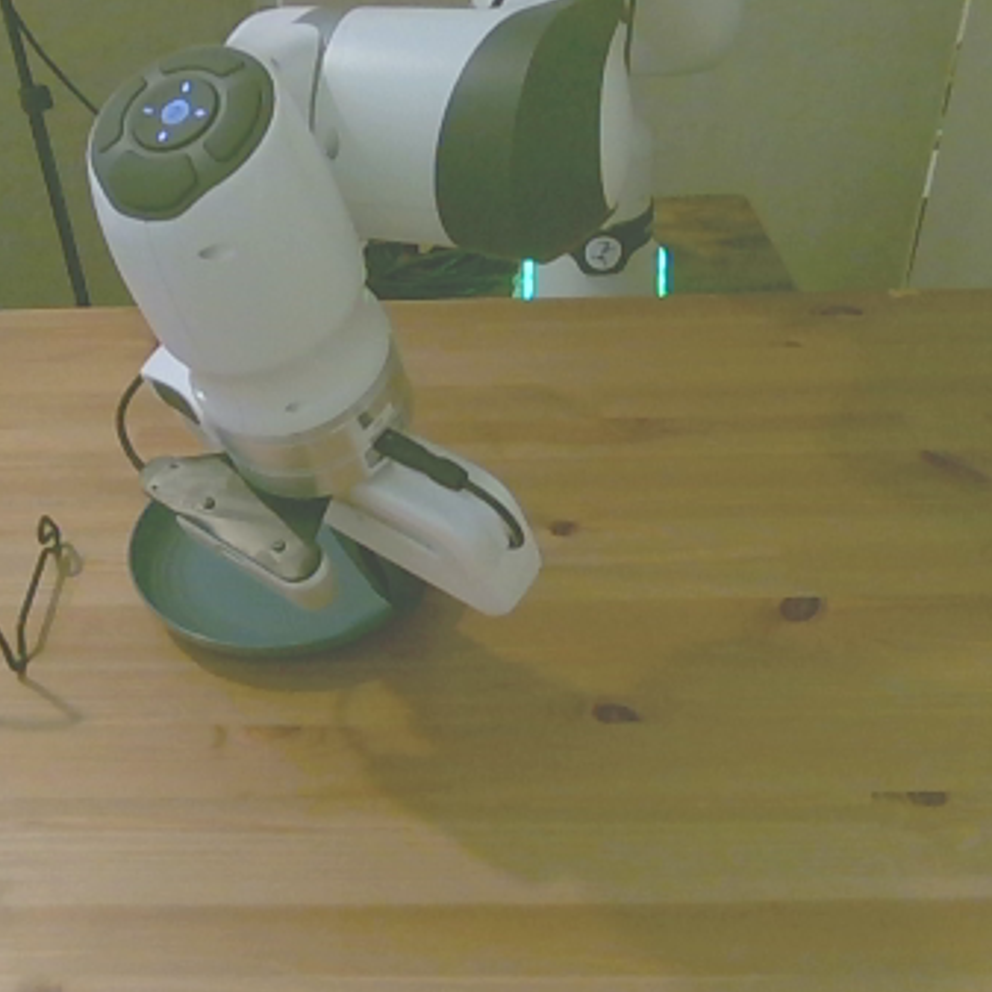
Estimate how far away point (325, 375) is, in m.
0.443
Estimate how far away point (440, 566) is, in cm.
50.6
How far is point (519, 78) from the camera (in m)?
0.408
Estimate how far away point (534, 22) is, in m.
0.419
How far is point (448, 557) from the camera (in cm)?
48.7
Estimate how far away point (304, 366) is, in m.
0.433
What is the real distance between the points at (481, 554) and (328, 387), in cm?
10.0
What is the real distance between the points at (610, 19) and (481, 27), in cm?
5.7
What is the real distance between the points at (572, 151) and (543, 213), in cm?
2.5
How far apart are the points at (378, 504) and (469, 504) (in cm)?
4.8
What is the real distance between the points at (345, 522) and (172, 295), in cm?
19.0
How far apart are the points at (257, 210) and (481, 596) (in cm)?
20.7
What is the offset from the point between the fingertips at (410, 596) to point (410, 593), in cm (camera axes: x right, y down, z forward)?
0.0, -0.6, -2.5
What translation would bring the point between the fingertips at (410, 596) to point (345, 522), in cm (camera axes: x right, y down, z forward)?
-3.0, -5.4, -9.8
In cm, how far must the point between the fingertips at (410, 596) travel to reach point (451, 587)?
13.8
